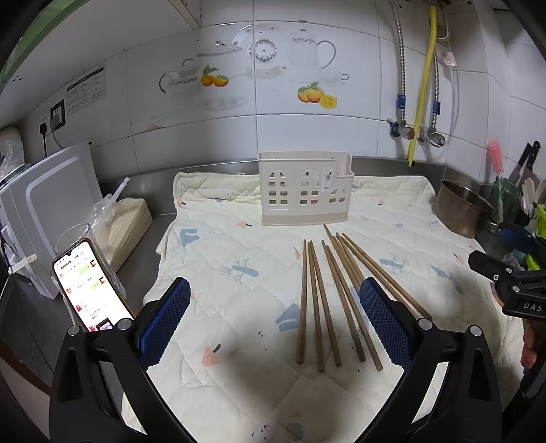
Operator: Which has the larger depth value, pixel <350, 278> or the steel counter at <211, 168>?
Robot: The steel counter at <211, 168>.
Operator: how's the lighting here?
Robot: Bright and fairly even.
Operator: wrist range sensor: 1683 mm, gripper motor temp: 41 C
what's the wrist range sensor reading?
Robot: The wrist range sensor reads 1683 mm.
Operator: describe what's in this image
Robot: A gripper's black fingers reach over a kitchen counter covered with a pale quilted cloth, where several chopsticks lie in front of a white plastic basket, with a tiled wall behind.
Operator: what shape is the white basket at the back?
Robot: It's roughly rectangular, with small holes in its sides.
